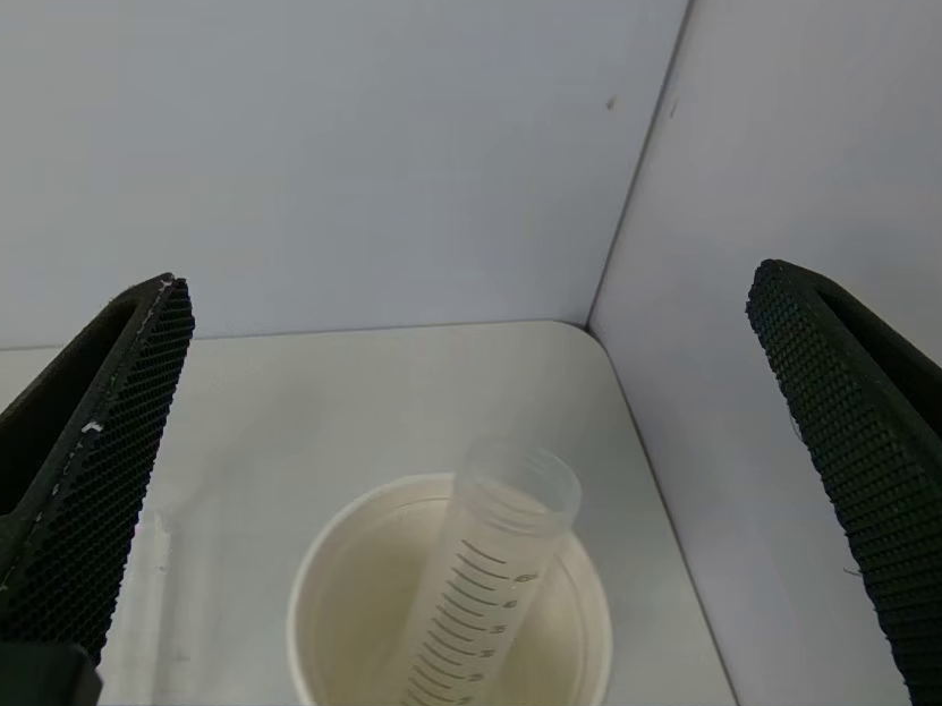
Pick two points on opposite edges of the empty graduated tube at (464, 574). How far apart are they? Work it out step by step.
Physical size ≈ 2.9 cm
Endpoints: (427, 562), (534, 598)
Size in the image = sqrt((534 - 427)^2 + (598 - 562)^2) = 113 px
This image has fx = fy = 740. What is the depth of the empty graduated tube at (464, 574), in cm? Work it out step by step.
Distance from the camera = focal length * physical size / size in the image = 740 * 2.9 / 113 = 19.0 cm
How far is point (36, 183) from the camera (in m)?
0.28
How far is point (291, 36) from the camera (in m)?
0.25
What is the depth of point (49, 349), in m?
0.34
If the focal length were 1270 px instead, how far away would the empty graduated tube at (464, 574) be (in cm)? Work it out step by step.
Distance from the camera = focal length * physical size / size in the image = 1270 * 2.9 / 113 = 32.6 cm
